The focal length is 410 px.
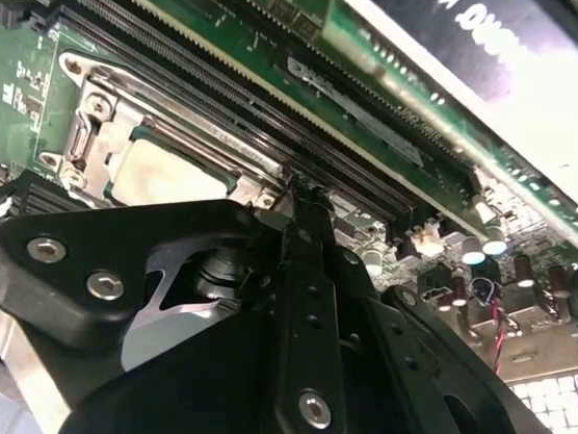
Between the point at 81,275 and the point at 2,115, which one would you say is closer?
the point at 81,275

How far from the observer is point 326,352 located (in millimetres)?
75

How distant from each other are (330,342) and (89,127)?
4.75 inches

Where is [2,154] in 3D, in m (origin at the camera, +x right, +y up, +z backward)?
(-0.126, 0.027, -0.175)

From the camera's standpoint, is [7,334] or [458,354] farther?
[458,354]

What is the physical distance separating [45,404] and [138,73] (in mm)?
101

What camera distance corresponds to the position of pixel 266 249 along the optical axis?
0.378ft

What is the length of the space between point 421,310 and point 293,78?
0.229 ft

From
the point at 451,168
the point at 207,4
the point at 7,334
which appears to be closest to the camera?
the point at 7,334

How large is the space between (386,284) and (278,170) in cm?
8.7

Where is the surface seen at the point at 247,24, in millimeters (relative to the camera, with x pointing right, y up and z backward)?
(-10, 49, -105)

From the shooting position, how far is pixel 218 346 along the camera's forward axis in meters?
0.073

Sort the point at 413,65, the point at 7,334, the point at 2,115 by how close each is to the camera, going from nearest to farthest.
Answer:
the point at 413,65 → the point at 7,334 → the point at 2,115

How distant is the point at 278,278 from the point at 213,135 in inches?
2.79

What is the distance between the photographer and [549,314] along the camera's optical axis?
173mm

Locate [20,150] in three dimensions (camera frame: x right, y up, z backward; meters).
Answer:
(-0.115, 0.028, -0.171)

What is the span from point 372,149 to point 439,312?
0.421 ft

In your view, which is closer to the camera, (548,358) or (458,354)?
(458,354)

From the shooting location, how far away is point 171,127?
0.471 feet

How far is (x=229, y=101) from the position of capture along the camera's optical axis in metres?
0.131

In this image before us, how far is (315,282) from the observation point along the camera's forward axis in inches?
3.70

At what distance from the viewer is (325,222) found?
13.6cm

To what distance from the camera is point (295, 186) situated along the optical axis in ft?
0.489
